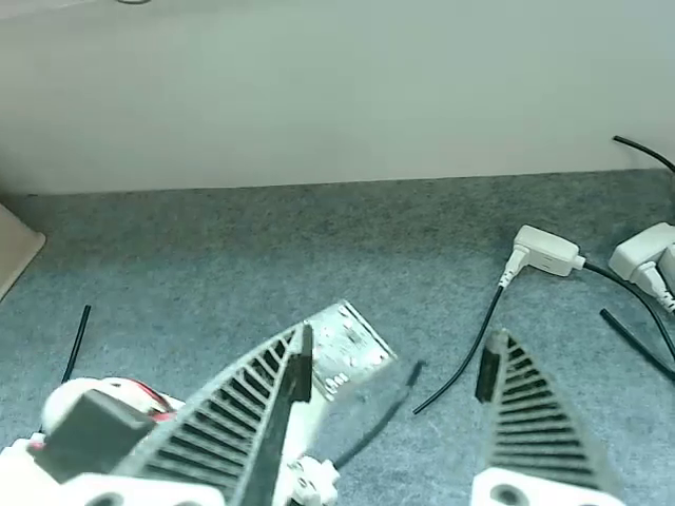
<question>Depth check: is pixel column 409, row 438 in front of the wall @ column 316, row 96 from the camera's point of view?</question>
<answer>yep</answer>
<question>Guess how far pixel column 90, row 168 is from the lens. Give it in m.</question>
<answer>0.595 m</answer>
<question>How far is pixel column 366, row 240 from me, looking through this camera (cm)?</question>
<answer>48.1 cm</answer>
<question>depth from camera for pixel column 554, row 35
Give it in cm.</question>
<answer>36.7 cm</answer>
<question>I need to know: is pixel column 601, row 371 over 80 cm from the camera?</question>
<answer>nope</answer>
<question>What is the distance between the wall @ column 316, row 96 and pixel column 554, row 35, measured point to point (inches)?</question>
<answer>8.1 in</answer>
